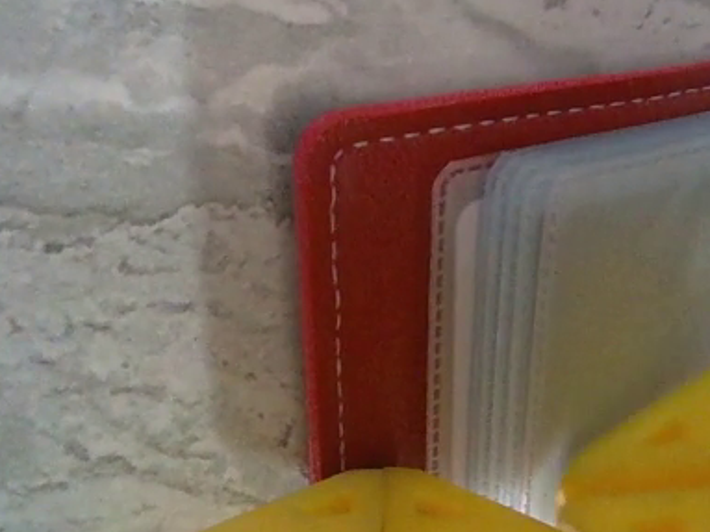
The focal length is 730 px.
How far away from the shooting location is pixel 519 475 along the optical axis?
90 mm

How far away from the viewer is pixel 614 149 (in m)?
0.079

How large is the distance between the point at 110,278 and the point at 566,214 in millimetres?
47

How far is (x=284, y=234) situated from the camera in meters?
0.077

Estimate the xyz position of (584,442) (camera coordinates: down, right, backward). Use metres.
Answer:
(0.022, 0.029, -0.093)

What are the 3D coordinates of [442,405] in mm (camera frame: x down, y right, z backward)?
(16, 10, -87)

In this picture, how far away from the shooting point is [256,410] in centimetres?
8.5

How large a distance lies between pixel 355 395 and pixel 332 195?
0.080ft

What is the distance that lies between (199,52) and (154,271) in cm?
2.2

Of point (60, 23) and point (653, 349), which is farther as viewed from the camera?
point (653, 349)

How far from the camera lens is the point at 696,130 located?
0.084 meters

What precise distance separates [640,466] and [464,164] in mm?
41

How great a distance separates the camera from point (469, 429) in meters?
0.088

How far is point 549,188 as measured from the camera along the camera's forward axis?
7.5 centimetres

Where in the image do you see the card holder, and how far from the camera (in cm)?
(366, 256), 7.6 cm

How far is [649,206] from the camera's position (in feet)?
0.270
